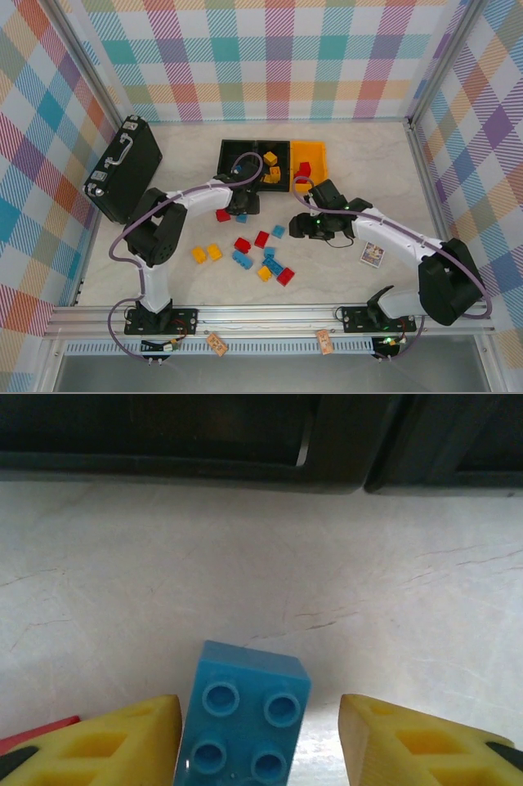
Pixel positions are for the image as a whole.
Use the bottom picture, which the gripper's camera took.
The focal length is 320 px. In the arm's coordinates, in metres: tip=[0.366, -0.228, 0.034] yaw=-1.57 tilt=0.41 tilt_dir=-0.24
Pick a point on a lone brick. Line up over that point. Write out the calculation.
Lone brick: at (245, 696)
Going straight down, the gripper lands at: (259, 712)
Offset right in the picture ≈ -0.004 m
Offset up in the picture ≈ 0.008 m
Picture right, in the arm's axes = (cos(yaw), sin(yaw)) = (cos(-1.57), sin(-1.57)) = (0.001, -1.000)
Picture up, in the arm's axes = (-sin(yaw), cos(yaw)) = (1.000, 0.001)
Move = offset right × picture right + offset up × picture up = -0.004 × (0.001, -1.000) + 0.008 × (1.000, 0.001) = (0.008, 0.004) m
Target = tip + move = (0.366, -0.228) + (0.008, 0.004) = (0.374, -0.224) m
Length of the move = √(0.008² + 0.004²) = 0.009 m
Already lined up (within 0.02 m)? 0.009 < 0.02, so yes
